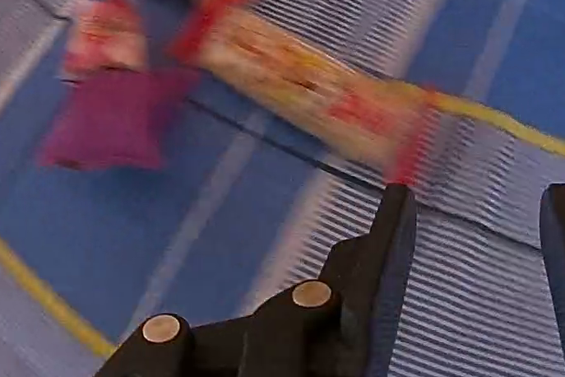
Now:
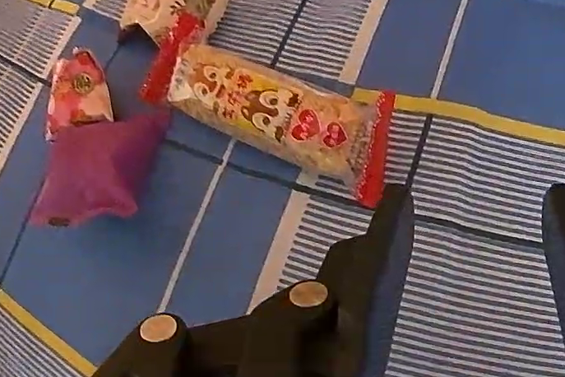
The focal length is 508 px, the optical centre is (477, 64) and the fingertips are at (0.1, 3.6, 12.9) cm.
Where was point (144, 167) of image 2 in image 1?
[166, 124]
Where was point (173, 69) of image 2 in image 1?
[211, 29]
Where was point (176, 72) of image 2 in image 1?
[215, 32]
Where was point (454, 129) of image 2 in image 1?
[488, 134]
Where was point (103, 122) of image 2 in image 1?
[129, 70]
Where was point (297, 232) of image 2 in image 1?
[324, 214]
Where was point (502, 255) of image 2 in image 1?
[521, 261]
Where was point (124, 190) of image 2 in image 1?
[148, 143]
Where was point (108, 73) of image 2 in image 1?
[141, 23]
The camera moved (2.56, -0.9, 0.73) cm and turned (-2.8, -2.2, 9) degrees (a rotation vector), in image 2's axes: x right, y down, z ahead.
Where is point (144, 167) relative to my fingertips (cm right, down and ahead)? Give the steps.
Match in image 1: (166, 124)
Lens distortion: too large to triangulate
Depth by eye ≈ 18.0 cm
Right of the camera ≈ -14.2 cm
Down from the camera ≈ 4.4 cm
From the fingertips = (right, down, depth) − fingertips = (-14.2, 4.4, 18.0) − (0.1, 3.6, 12.9) = (-14.3, 0.8, 5.1) cm
Between the fingers? no
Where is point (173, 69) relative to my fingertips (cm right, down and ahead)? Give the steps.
Match in image 1: (211, 29)
Lens distortion: too large to triangulate
Depth by eye ≈ 19.4 cm
Right of the camera ≈ -13.3 cm
Down from the camera ≈ 0.2 cm
From the fingertips = (right, down, depth) − fingertips = (-13.3, 0.2, 19.4) − (0.1, 3.6, 12.9) = (-13.4, -3.4, 6.5) cm
Between the fingers? no
